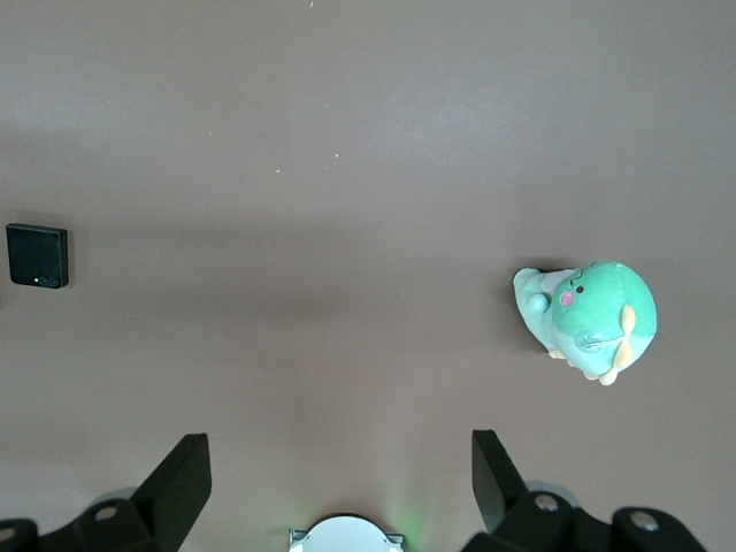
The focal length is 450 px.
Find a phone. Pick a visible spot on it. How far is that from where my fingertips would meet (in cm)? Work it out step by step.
Where the fingertips would meet: at (341, 439), depth ≈ 16.4 cm
Phone: at (37, 257), depth ≈ 60.3 cm
Ahead = object depth − fingertip depth = 60.3 − 16.4 = 43.9 cm
Right of the fingertips ≈ -44.5 cm
Down from the fingertips ≈ -8.8 cm
Total distance = √(ahead² + right² + down²) = √(43.9² + (-44.5)² + (-8.8)²) = 63.1 cm
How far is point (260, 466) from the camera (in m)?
0.698
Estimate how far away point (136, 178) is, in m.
0.591
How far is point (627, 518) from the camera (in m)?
0.098
